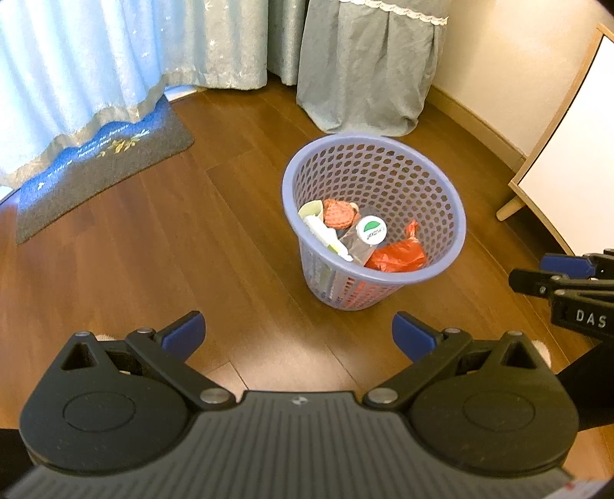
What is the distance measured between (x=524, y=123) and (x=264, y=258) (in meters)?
0.868

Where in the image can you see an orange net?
(338, 213)

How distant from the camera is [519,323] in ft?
1.578

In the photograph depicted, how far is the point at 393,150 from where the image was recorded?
1.299 feet

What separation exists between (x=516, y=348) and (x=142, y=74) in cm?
98.6

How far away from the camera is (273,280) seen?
1.670 ft

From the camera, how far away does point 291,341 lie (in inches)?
17.83

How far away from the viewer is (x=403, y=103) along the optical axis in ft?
2.134

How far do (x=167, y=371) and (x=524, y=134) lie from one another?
101.7 cm

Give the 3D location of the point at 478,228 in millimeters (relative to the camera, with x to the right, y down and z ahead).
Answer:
(426, -44, 607)

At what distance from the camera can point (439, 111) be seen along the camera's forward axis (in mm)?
880

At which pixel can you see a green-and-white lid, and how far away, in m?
[370,230], 0.336 m

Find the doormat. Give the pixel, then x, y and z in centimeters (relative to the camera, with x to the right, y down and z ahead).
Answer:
[100, 165], at (-58.8, -23.4, 65.9)

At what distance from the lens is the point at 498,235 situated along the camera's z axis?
0.601m

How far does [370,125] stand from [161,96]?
68.5cm

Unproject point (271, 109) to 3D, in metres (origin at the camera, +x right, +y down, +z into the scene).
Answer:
(-0.094, -0.405, 0.783)

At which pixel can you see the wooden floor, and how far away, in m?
(154, 250), 0.552 m

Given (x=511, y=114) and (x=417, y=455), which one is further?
(x=511, y=114)

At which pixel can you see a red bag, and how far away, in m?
[397, 255], 0.382 m

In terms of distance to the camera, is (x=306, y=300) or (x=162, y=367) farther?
(x=306, y=300)

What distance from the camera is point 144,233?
583 mm

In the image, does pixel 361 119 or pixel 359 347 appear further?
pixel 361 119
